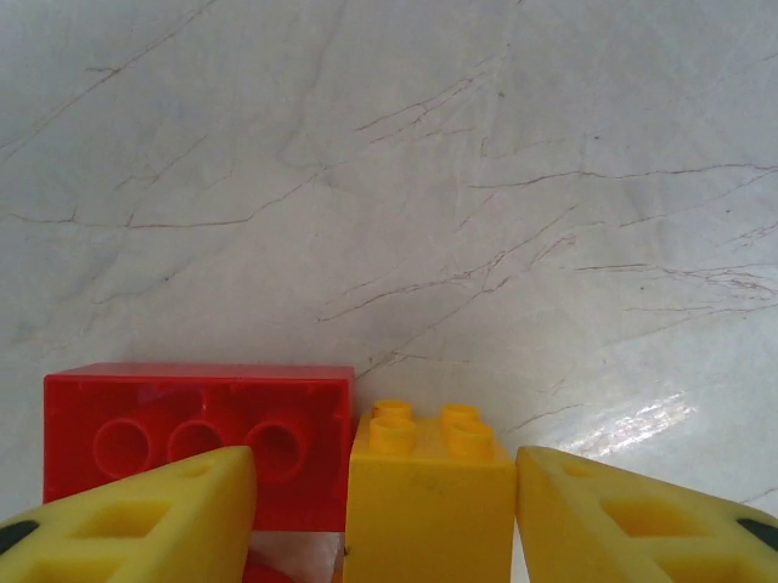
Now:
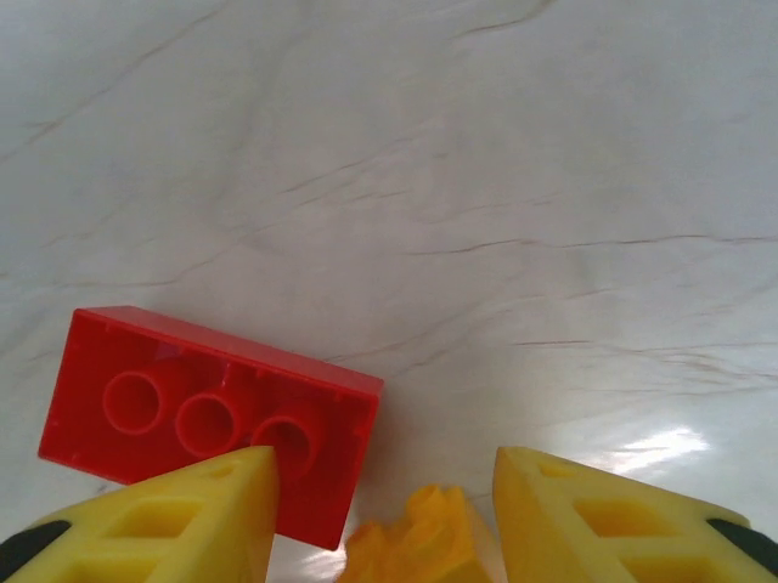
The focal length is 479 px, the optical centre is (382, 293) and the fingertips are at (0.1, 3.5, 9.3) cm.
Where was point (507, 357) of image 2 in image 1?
[570, 283]
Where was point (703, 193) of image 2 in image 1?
[743, 125]
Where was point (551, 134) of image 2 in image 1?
[604, 72]
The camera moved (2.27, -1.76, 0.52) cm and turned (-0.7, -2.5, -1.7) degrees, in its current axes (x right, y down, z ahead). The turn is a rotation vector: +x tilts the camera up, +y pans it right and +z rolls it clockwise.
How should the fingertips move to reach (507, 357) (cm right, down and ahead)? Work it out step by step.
Same point in image 1: (570, 283)
Lens distortion: small
With the camera's turn undone = (570, 283) rotated by (0.7, 2.5, 1.7) degrees = (595, 283)
Shift in x = 595 − 507 = 88 px
Pixels from centre = 595 − 382 = 213 px
Depth = (focal length × move right − pixels from centre × move ahead) / shift = (479 × 2.27 − 213 × 0.52) / 88 = (1087.33 − 110.76) / 88 = 976.57 / 88 = 11.1 cm
Right of the camera = (x − centre x) × depth / focal length = (507 − 382) × 11.1 / 479 = 2.9 cm
Down from the camera = (y − centre y) × depth / focal length = (357 − 293) × 11.1 / 479 = 1.5 cm
From the fingertips = (right, down, depth) − fingertips = (2.9, 1.5, 11.1) − (0.1, 3.5, 9.3) = (2.8, -2.0, 1.8) cm
Is that point where the fingertips would close? no
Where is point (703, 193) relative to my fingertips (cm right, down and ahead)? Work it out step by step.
Same point in image 1: (743, 125)
Lens distortion: small
With the camera's turn undone = (743, 125) rotated by (0.7, 2.5, 1.7) degrees = (784, 124)
Shift in x = 784 − 703 = 81 px
Pixels from centre = 784 − 382 = 402 px
Depth = (focal length × move right − pixels from centre × move ahead) / shift = (479 × 2.27 − 402 × 0.52) / 81 = (1087.33 − 209.04) / 81 = 878.29 / 81 = 10.8 cm
Right of the camera = (x − centre x) × depth / focal length = (703 − 382) × 10.8 / 479 = 7.2 cm
Down from the camera = (y − centre y) × depth / focal length = (193 − 293) × 10.8 / 479 = -2.3 cm
From the fingertips = (right, down, depth) − fingertips = (7.2, -2.3, 10.8) − (0.1, 3.5, 9.3) = (7.1, -5.8, 1.5) cm
Is that point where the fingertips would close? no
